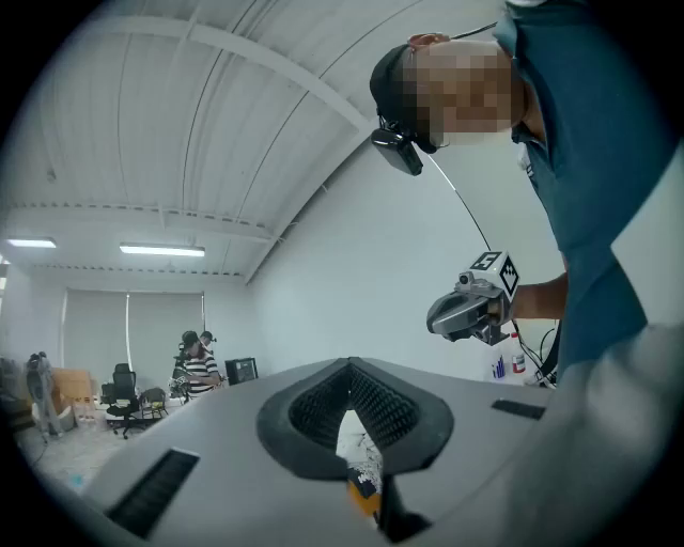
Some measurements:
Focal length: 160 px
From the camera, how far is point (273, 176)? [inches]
66.3 inches

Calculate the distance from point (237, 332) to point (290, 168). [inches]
148.8 inches

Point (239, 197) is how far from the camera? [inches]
69.8 inches

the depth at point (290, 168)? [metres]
1.651 metres

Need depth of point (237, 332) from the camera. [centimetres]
342.6 centimetres

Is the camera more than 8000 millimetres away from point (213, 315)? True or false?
false

